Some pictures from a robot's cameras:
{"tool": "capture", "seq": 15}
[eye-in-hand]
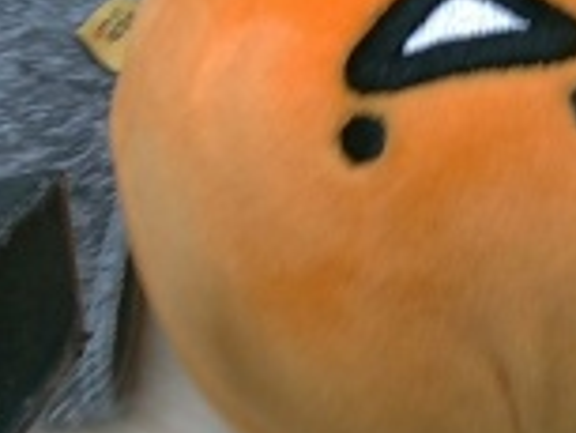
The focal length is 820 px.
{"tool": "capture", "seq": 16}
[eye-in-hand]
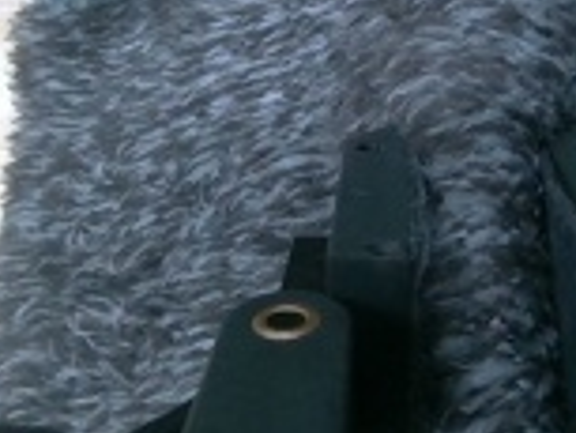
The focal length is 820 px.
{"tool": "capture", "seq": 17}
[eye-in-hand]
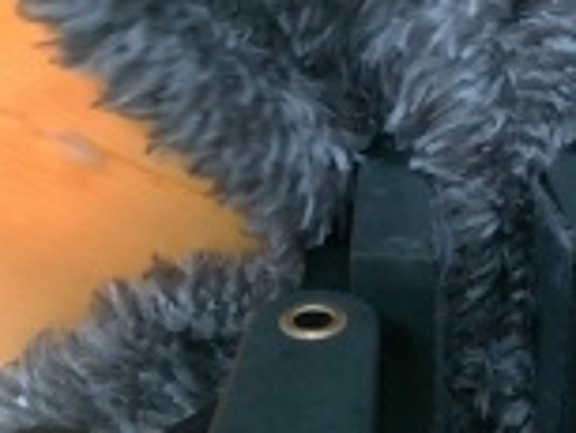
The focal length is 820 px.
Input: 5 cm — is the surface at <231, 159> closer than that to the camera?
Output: No.
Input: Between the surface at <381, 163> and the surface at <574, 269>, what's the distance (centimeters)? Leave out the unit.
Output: 2.7
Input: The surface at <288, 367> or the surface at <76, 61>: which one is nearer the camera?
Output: surface at <288, 367>
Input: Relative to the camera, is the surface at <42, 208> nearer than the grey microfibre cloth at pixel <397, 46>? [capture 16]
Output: No.
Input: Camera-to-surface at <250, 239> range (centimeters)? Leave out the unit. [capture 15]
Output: 9.1
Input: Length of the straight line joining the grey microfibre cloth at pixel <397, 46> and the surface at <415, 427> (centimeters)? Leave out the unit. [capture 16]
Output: 5.9
